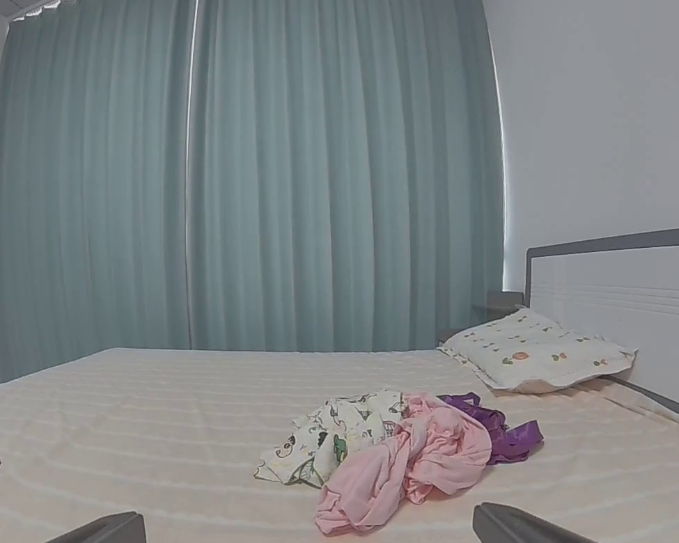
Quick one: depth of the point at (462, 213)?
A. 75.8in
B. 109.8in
A. 75.8in

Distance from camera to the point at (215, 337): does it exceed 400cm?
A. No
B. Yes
A. No

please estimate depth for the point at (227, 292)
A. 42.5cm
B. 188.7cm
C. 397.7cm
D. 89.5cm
B. 188.7cm

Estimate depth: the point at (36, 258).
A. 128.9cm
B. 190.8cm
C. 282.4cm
B. 190.8cm

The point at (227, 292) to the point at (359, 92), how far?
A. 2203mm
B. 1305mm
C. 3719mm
B. 1305mm

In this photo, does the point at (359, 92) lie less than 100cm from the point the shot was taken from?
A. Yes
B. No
B. No

